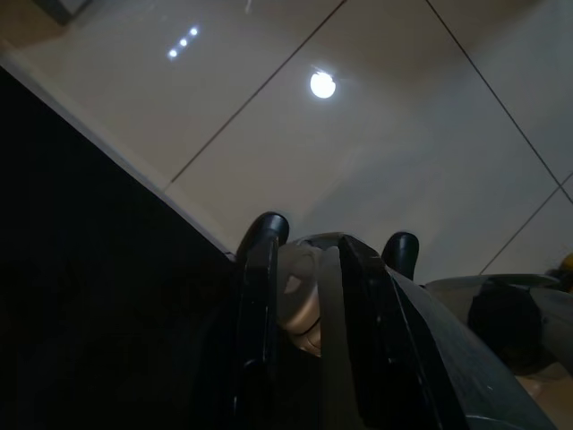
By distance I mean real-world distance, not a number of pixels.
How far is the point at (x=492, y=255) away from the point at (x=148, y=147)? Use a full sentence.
The real-world distance between the point at (x=492, y=255) and the point at (x=148, y=147) is approximately 688 mm.
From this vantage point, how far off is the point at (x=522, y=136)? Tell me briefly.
The depth at the point at (x=522, y=136) is 707 mm.
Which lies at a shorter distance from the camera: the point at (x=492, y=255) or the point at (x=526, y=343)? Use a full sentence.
Depth-wise, of the point at (x=492, y=255) and the point at (x=526, y=343), the nearer is the point at (x=526, y=343).
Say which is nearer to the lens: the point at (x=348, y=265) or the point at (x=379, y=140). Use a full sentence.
Of the point at (x=348, y=265) and the point at (x=379, y=140), nearest the camera position is the point at (x=348, y=265).
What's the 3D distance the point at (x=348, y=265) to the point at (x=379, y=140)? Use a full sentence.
Between the point at (x=348, y=265) and the point at (x=379, y=140), the distance is 581 mm.
